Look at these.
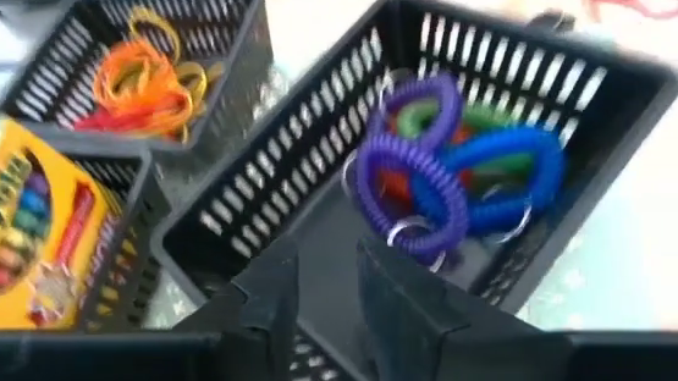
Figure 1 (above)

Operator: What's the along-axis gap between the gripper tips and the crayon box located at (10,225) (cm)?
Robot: ~3.2cm.
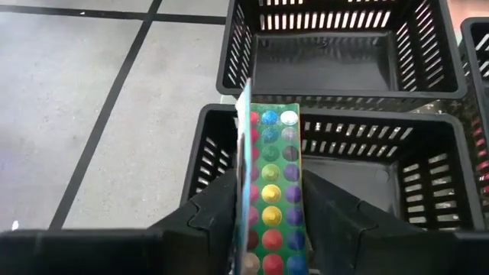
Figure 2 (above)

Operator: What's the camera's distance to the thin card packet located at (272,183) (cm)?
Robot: ~9.2cm.
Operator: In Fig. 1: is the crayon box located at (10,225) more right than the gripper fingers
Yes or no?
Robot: No.
